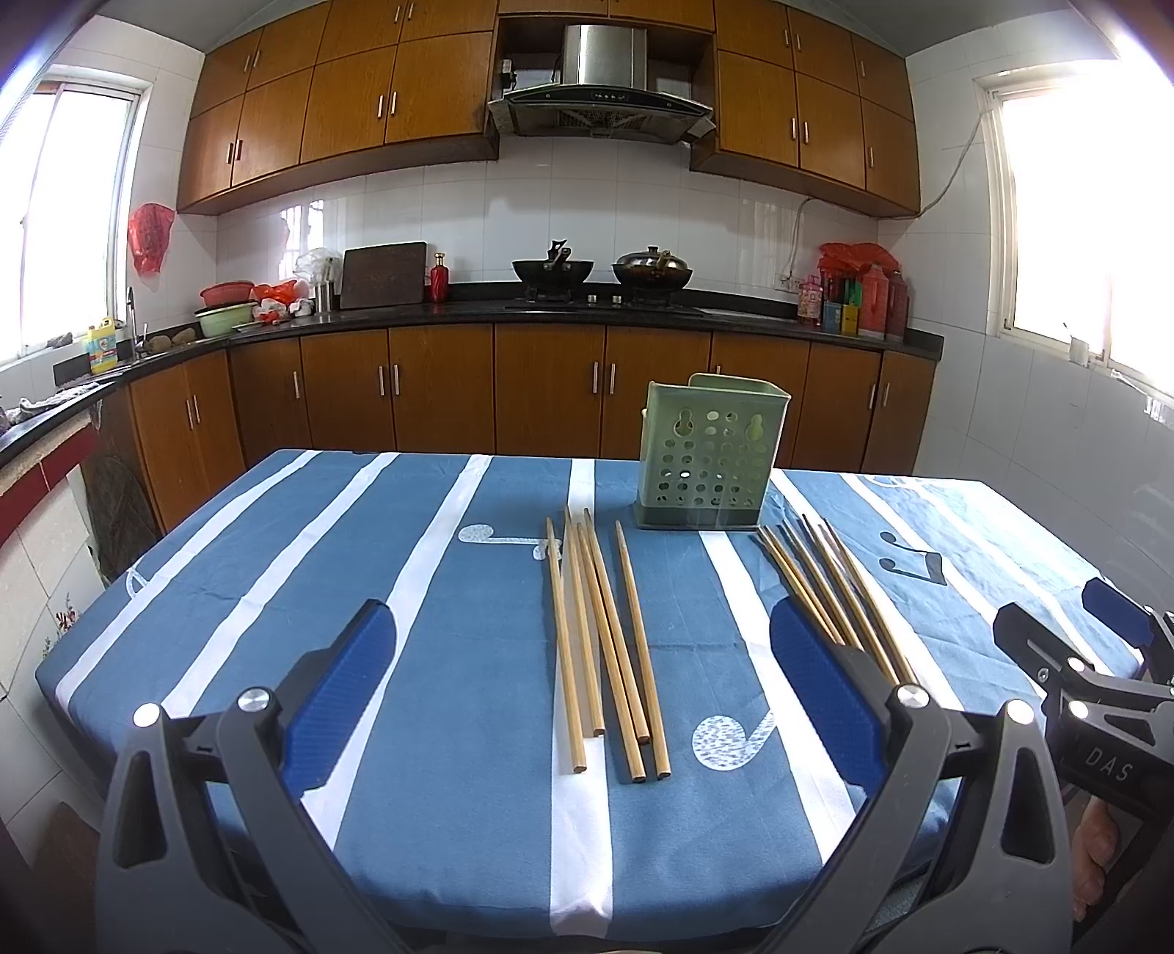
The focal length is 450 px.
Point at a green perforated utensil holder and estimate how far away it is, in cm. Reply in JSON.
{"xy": [711, 435], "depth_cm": 39.7}
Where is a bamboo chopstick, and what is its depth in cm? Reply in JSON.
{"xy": [625, 558], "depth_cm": 38.0}
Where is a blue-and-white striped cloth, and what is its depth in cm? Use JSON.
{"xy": [454, 809], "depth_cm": 17.1}
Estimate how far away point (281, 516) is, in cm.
40.6
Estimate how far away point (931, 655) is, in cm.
25.8
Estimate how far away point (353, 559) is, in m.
0.358
